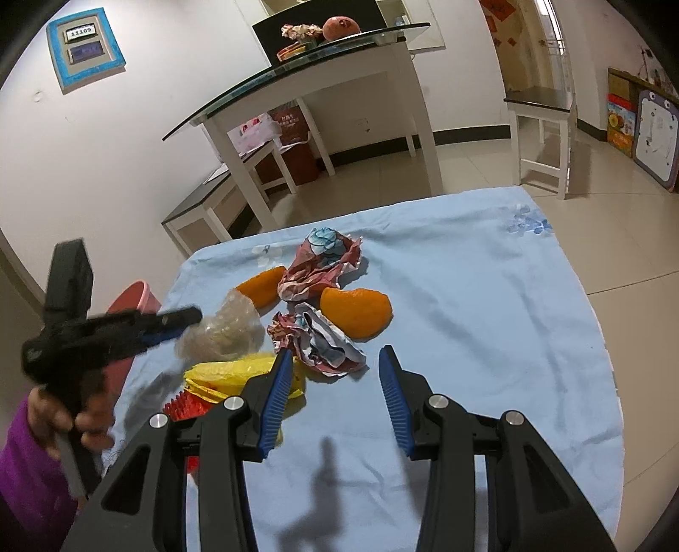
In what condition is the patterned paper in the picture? The patterned paper is crumpled.
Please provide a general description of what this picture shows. The picture shows black gripper jaws before a cloth-covered surface holding crumpled paper, orange peel-like pieces and other scraps, with a second gripper held by a hand at the left and a glass-topped table in the background.
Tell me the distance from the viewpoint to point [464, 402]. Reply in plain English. The camera is separated from point [464, 402] by 13.5 cm.
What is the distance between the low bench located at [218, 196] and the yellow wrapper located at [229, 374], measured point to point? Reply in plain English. The 3D distance between the low bench located at [218, 196] and the yellow wrapper located at [229, 374] comes to 106.3 cm.
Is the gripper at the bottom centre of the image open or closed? It is open.
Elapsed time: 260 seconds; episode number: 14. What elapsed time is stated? The stated elapsed time is 260 seconds.
